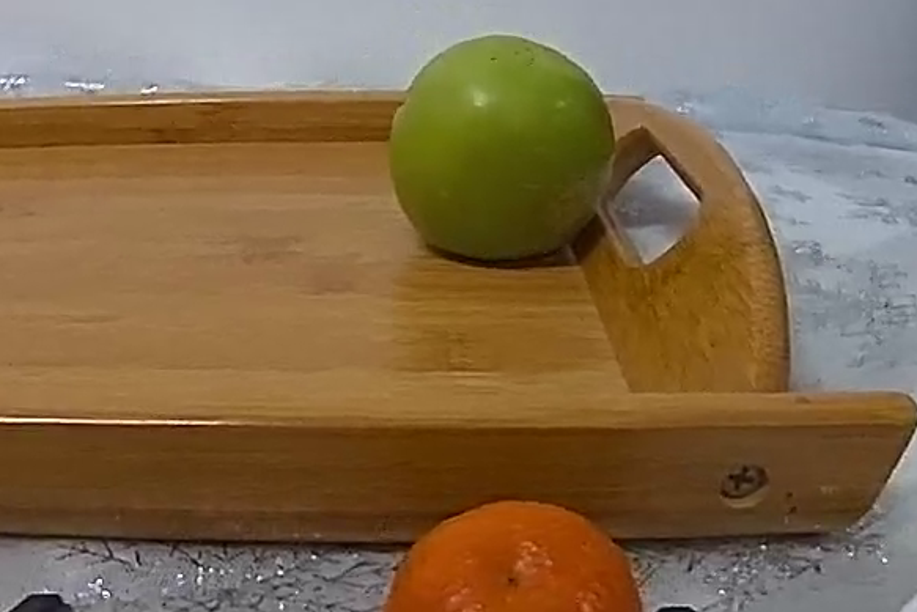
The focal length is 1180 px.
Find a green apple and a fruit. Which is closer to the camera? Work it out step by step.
Green apple: pixel (497, 139), depth ~ 28.4 cm
Fruit: pixel (515, 608), depth ~ 15.3 cm
Comparison: 15.3 < 28.4
Closer: fruit
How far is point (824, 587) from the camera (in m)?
0.185
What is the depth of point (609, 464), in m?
0.189
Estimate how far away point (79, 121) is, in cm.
42.2
